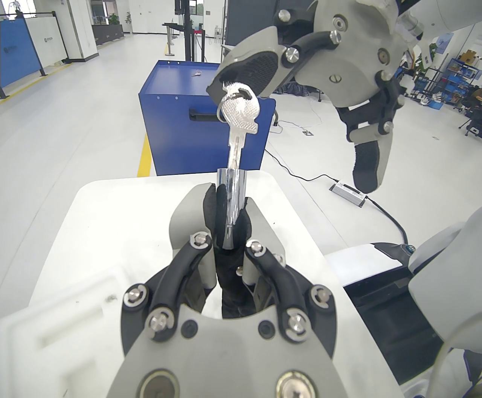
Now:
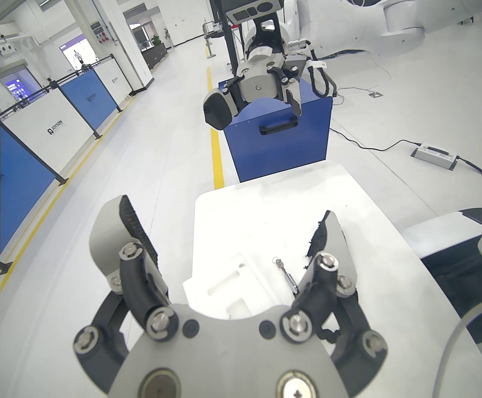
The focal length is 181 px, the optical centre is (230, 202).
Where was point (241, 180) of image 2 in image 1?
[158, 173]
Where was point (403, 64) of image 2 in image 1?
[332, 115]
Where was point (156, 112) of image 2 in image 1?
[88, 88]
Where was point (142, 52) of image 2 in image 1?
[94, 25]
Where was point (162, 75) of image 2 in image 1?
[110, 54]
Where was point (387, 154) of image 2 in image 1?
[310, 184]
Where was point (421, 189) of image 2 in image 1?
[336, 220]
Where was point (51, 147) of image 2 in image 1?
out of view
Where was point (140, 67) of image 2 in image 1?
[85, 37]
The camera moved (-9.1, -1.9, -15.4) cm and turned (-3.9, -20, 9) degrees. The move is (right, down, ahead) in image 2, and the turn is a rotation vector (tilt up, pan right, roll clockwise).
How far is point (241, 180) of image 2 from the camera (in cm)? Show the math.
Match in image 1: (158, 173)
Lens distortion: small
With the camera's turn undone = (158, 173) rotated by (3.9, 20, -9) degrees = (220, 169)
Disparity in x = 220 - 241 = -21 px
Pixels from centre = 220 - 230 = -10 px
Depth = (focal length × move right - pixels from centre × move ahead) / disparity = (181 × (-9.1) - (-10) × (-15.4)) / (-21) = (-1647.1 - 154) / (-21) = -1801.1 / (-21) = 85.8 cm
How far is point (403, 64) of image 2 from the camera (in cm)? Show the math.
Match in image 1: (332, 115)
Lens distortion: too large to triangulate
Depth by eye ≈ 232.8 cm
